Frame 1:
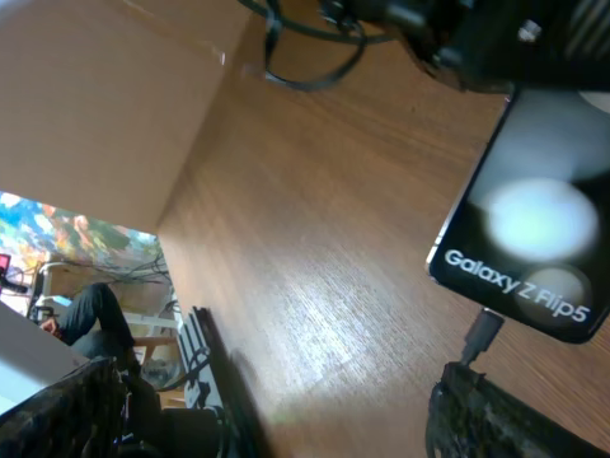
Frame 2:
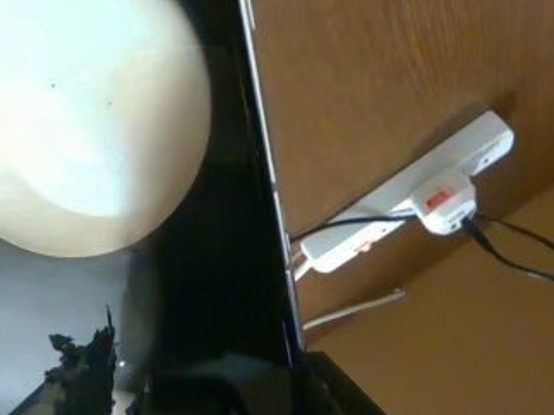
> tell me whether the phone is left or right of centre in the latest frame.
Left
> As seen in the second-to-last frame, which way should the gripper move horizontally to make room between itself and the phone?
Left
